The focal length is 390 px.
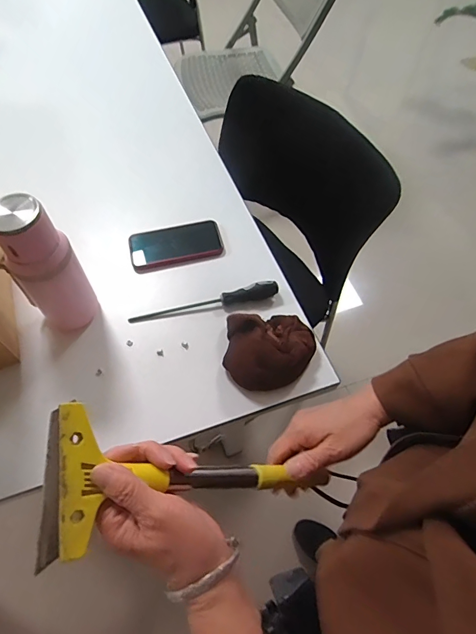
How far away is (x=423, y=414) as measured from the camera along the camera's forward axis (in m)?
0.388

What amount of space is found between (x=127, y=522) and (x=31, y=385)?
1.174 feet

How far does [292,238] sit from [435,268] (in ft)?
4.059

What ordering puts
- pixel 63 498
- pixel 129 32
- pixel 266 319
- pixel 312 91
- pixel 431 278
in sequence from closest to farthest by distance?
1. pixel 63 498
2. pixel 266 319
3. pixel 129 32
4. pixel 431 278
5. pixel 312 91

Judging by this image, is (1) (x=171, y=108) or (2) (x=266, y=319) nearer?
(2) (x=266, y=319)

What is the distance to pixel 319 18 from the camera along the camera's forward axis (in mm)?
1176

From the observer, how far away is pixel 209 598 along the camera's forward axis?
272mm

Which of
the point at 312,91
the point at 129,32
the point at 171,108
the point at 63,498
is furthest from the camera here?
the point at 312,91

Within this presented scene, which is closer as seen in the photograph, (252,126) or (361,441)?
(361,441)

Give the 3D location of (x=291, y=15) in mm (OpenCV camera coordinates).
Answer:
(183, -1038, 1338)

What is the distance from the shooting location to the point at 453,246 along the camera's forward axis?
191.8 centimetres

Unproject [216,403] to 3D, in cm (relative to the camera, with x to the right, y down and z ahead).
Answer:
(-3.2, 12.1, 55.5)

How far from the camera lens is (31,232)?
0.440 m

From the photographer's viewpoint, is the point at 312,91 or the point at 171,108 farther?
the point at 312,91

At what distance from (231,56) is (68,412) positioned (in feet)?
5.349

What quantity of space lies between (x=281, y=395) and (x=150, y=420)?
0.600ft

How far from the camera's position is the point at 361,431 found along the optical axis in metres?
0.393

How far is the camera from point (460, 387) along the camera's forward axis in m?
0.380

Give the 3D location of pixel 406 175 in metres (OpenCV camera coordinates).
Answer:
(0.731, -0.619, 1.763)

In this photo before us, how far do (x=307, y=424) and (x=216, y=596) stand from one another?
17.4 cm

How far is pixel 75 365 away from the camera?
569 millimetres

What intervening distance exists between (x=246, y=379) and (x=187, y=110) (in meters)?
0.642

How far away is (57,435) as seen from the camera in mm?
267
